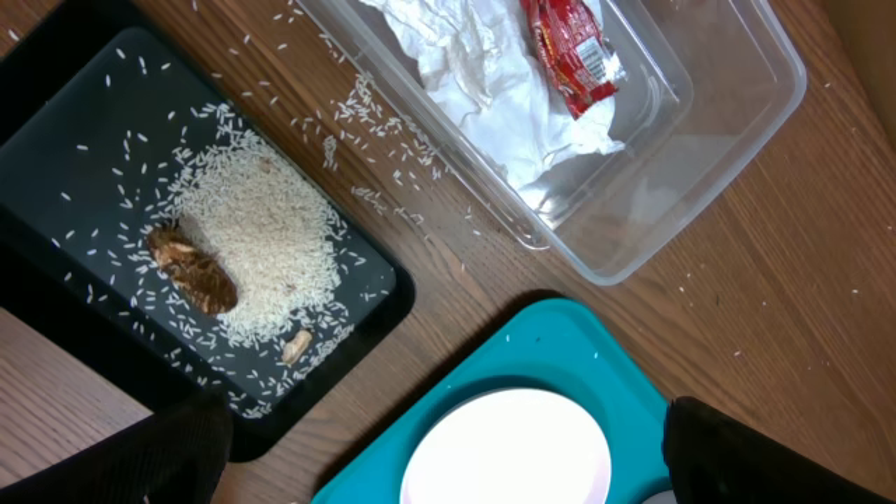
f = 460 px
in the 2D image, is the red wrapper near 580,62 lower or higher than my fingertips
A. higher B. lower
A

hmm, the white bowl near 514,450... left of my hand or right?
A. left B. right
B

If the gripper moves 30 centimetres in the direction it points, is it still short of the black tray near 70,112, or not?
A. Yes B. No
B

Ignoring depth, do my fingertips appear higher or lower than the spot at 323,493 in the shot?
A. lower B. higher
B

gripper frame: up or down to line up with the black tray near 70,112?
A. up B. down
A

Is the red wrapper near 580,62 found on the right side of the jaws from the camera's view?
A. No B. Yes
B

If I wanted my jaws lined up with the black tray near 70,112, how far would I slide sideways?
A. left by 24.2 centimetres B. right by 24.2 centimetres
A

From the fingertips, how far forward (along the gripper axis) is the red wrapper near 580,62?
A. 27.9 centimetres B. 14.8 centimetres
A

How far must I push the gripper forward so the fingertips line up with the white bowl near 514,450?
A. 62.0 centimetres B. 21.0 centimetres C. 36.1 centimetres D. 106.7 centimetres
B

